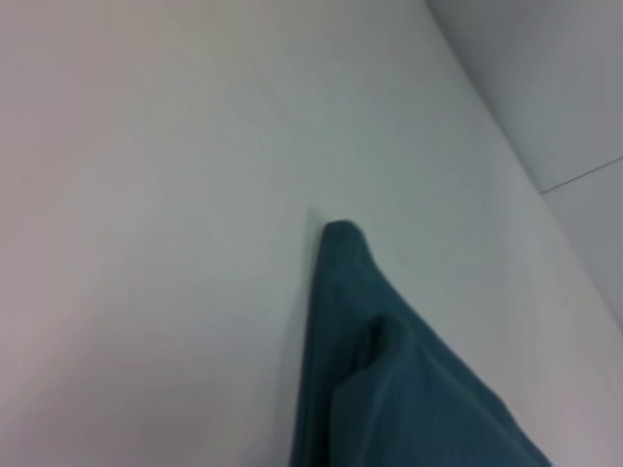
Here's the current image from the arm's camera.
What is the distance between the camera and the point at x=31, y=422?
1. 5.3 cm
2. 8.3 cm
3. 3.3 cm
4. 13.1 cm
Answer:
4
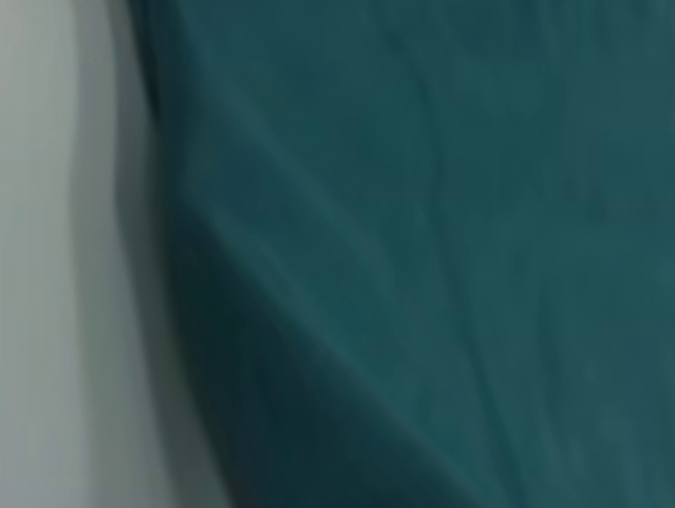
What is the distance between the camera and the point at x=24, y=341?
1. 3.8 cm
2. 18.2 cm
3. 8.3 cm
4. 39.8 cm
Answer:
2
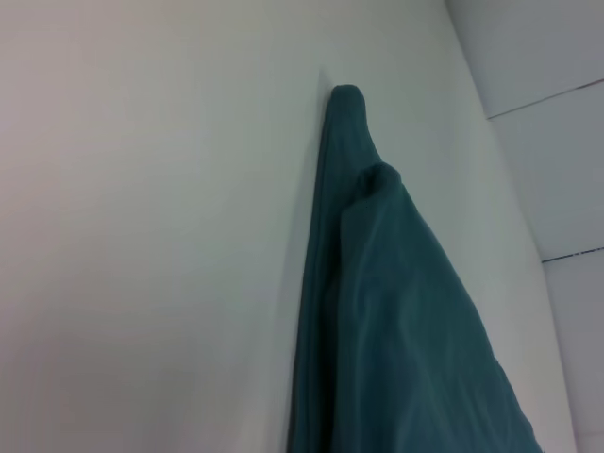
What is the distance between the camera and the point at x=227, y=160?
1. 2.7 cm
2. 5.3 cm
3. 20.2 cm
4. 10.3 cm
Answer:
3
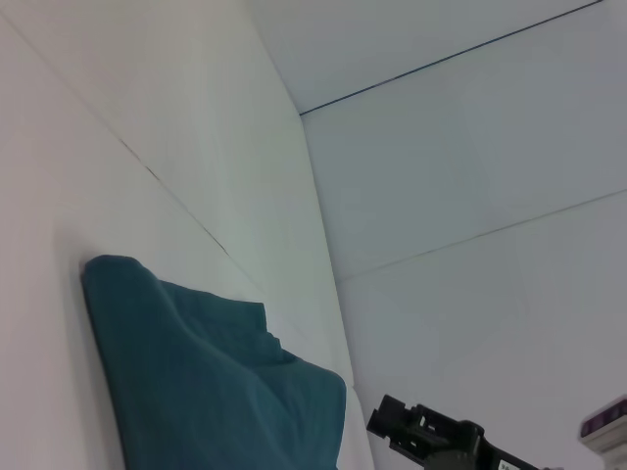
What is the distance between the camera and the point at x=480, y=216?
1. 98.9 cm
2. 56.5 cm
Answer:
1
